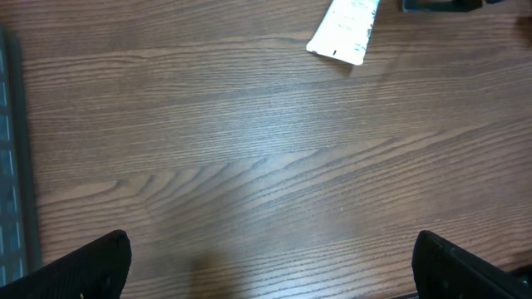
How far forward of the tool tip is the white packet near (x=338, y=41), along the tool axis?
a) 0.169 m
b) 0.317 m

b

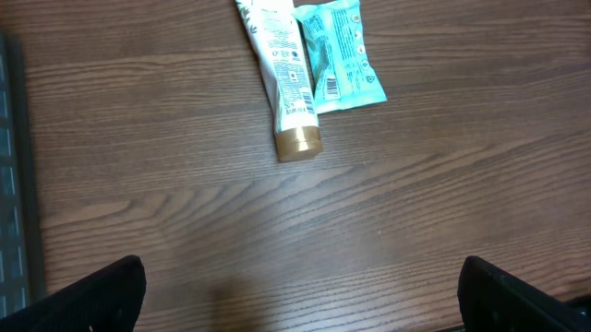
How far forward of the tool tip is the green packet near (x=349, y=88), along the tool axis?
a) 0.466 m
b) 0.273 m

b

